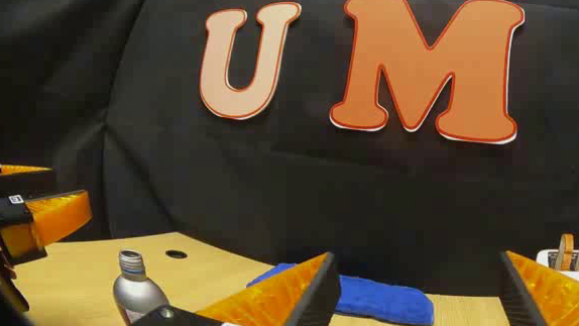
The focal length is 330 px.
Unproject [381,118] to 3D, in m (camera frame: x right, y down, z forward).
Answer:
(0.175, -0.096, 0.589)

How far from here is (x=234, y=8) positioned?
0.79m

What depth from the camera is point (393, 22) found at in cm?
55.8

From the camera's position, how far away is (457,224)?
1.824ft

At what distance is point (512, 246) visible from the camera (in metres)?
0.50

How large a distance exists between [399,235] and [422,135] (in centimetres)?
23.9

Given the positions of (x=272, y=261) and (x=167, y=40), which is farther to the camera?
(x=167, y=40)

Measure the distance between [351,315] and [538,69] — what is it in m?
0.63

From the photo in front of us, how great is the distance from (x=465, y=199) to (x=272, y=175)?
41.9 centimetres

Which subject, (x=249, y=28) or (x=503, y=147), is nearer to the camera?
(x=503, y=147)

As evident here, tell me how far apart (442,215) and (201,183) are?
2.010ft

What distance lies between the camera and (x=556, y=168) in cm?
42.7

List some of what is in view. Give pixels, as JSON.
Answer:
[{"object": "bottle", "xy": [135, 291]}]

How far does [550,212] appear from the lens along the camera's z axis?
1.470 feet

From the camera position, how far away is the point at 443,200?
563mm

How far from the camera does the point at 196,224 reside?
89.7cm

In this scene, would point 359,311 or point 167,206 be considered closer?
point 359,311

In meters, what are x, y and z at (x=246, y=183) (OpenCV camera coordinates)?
(-0.107, 0.056, 0.784)
